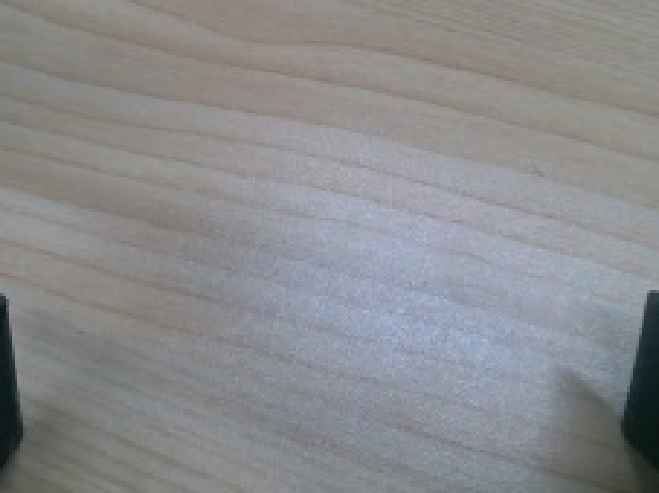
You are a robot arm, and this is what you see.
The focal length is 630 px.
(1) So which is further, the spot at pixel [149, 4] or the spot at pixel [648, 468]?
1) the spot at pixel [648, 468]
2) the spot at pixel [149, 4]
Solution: 2
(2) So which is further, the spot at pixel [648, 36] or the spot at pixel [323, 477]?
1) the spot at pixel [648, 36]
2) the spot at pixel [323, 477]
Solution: 1
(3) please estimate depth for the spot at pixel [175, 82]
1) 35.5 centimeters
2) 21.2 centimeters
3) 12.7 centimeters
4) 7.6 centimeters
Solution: 3
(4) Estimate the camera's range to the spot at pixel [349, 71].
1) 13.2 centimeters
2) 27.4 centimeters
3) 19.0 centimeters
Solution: 1
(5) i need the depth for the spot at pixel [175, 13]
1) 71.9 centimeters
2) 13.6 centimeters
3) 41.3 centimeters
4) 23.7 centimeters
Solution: 2
